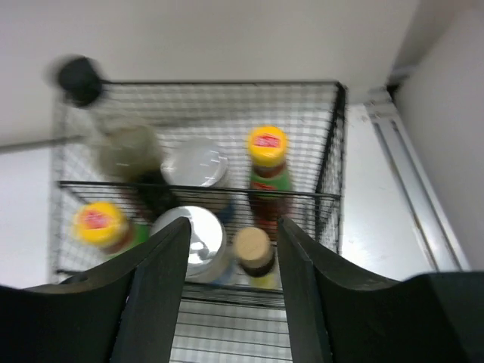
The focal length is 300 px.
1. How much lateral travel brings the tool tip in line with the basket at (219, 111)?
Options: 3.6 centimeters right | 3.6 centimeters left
3.6 centimeters left
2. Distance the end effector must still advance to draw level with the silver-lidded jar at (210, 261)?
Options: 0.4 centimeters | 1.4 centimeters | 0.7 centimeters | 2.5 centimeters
2.5 centimeters
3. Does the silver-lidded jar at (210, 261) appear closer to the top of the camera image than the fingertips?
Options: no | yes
no
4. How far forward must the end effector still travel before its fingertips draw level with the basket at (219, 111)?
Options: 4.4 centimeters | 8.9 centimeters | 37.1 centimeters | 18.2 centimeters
37.1 centimeters
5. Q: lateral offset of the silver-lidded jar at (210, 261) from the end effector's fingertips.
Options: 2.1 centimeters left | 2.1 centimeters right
2.1 centimeters left
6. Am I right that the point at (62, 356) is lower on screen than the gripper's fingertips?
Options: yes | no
yes
